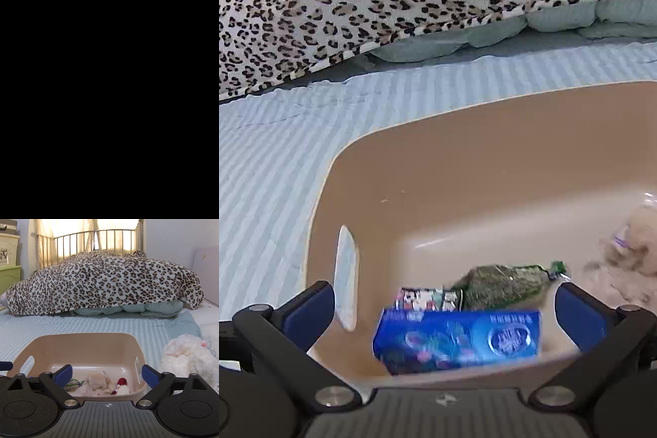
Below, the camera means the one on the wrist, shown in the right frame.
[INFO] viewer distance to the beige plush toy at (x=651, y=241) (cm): 20.4
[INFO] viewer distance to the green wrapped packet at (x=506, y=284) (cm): 26.1
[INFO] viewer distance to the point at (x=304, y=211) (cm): 39.3
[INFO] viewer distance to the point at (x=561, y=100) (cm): 28.2
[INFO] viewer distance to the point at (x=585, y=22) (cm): 62.7
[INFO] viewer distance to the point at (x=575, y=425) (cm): 5.3
